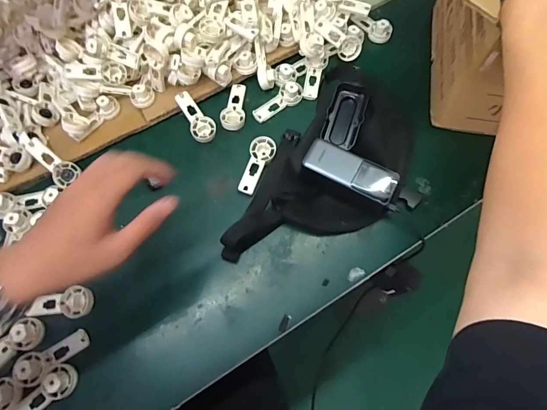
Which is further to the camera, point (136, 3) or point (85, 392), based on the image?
point (136, 3)

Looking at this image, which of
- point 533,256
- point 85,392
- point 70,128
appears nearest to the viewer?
point 533,256

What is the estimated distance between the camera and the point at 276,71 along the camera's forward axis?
603mm

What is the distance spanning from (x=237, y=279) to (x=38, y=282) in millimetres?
267

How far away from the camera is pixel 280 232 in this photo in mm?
519

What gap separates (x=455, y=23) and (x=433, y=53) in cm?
8.2

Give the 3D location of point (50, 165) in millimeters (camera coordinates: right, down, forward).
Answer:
(-340, -60, 507)

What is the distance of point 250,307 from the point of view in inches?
18.80

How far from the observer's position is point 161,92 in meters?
0.585

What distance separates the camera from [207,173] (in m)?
0.522

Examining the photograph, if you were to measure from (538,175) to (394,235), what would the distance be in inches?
9.39

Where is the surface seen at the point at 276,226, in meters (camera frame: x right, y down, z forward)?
(0.004, 0.032, 0.519)

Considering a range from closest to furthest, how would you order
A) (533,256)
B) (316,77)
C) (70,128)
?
(533,256), (70,128), (316,77)

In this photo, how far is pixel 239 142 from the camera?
57.3 cm

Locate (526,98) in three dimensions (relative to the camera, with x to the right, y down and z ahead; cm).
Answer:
(22.3, -9.4, 32.7)

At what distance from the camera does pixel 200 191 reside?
0.518 m

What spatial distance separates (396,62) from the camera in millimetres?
631

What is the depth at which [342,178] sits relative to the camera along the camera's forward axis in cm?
49.3

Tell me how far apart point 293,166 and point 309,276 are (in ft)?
0.557

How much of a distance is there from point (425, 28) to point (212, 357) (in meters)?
0.675

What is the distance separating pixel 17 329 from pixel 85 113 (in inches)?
13.20

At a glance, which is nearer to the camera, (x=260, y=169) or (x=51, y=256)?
(x=51, y=256)

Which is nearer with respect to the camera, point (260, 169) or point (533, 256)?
point (533, 256)
